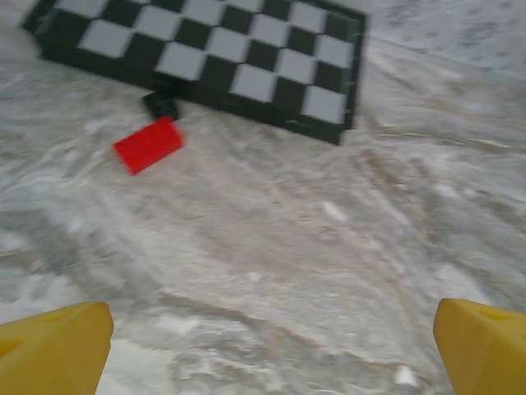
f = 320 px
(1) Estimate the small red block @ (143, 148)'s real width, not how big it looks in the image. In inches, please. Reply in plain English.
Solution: The small red block @ (143, 148) measures 1.3 inches across.
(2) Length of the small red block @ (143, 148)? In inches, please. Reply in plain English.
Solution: A ruler laid along the small red block @ (143, 148) would read about 2.5 inches.
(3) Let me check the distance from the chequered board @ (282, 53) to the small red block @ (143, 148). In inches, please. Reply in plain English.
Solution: The actual distance between the chequered board @ (282, 53) and the small red block @ (143, 148) is close to 7.4 inches.
